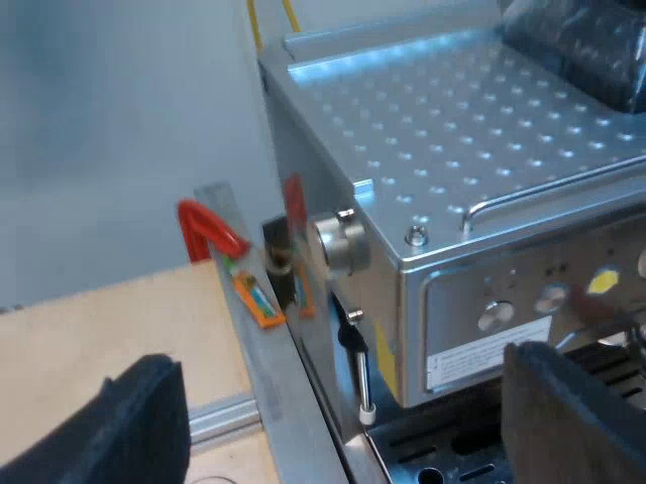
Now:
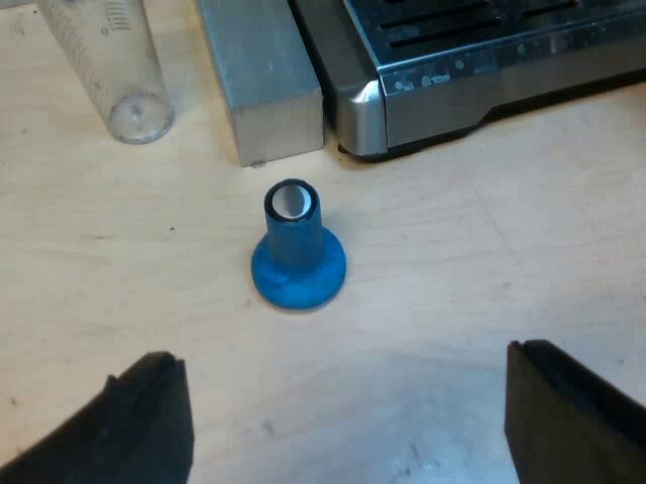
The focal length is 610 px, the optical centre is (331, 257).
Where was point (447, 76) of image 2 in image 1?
out of view
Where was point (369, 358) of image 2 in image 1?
out of view
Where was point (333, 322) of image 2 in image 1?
out of view
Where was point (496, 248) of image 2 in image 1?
out of view
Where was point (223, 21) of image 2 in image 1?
out of view
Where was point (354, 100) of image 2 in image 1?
out of view
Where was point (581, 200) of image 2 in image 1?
out of view
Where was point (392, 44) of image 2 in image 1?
out of view
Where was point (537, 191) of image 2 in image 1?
out of view
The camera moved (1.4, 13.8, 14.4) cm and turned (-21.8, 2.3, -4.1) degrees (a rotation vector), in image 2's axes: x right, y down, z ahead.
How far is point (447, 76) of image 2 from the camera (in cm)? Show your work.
Match in image 1: out of view, so can't triangulate
Depth: about 33.1 cm
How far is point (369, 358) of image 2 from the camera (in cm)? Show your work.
Match in image 1: out of view, so can't triangulate
Depth: about 30.9 cm
